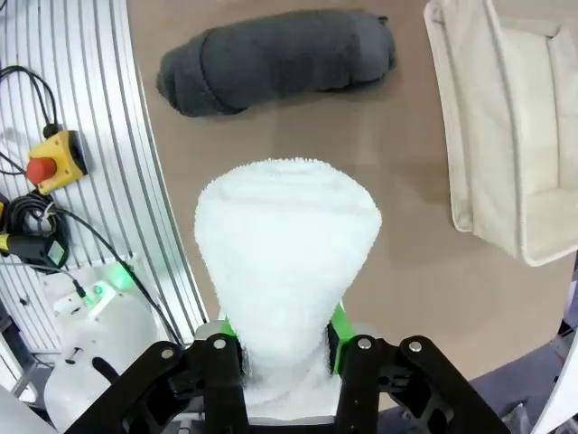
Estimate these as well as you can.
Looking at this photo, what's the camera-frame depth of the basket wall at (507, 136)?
23.4 centimeters.
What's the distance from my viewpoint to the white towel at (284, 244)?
9.7 centimeters.
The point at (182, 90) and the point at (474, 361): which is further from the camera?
The point at (474, 361).
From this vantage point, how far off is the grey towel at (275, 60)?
24.3 centimeters.
